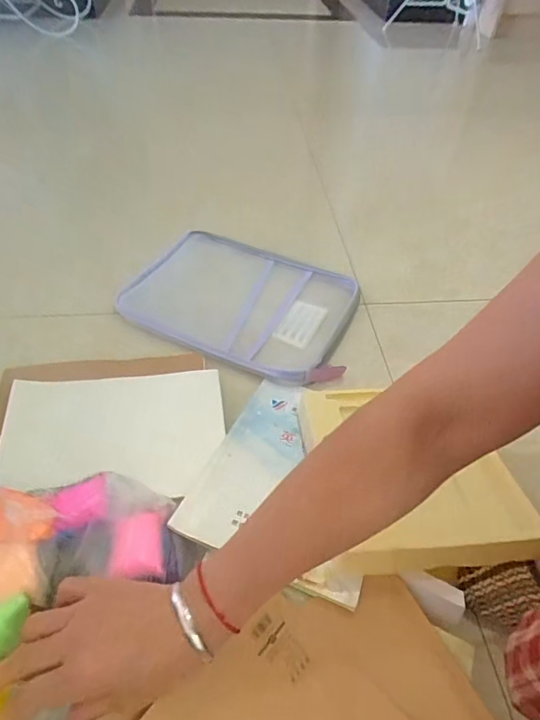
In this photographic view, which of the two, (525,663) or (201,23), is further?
(201,23)

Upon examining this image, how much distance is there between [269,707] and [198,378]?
1.173 feet

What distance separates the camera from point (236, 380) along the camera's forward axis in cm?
62.1

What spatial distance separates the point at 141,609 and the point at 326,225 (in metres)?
1.60

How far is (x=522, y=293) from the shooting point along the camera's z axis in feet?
0.81

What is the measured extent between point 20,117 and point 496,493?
198.3 centimetres

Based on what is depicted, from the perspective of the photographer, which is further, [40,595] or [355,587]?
[355,587]

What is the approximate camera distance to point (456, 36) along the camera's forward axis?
2.04 m

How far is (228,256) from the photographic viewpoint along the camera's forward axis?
30.78 inches

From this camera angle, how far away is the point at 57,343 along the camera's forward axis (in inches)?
25.13

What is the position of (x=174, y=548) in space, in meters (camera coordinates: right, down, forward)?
(-0.088, 0.175, 0.422)

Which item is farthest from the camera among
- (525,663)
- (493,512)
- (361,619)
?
(493,512)

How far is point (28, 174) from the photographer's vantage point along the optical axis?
6.149ft

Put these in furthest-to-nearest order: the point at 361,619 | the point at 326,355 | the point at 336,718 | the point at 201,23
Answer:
the point at 201,23 → the point at 326,355 → the point at 361,619 → the point at 336,718

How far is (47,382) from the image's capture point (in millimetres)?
567

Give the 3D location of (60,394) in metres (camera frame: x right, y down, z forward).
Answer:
(-0.260, 0.043, 0.565)

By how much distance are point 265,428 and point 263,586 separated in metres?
0.25

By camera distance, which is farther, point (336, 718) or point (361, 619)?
point (361, 619)

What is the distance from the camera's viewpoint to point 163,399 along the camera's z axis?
1.940 feet

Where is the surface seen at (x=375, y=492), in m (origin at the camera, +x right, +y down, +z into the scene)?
(0.069, 0.086, 0.297)

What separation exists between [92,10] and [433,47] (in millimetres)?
1434

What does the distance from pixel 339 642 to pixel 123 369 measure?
399 millimetres

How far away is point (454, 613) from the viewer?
40.9 centimetres
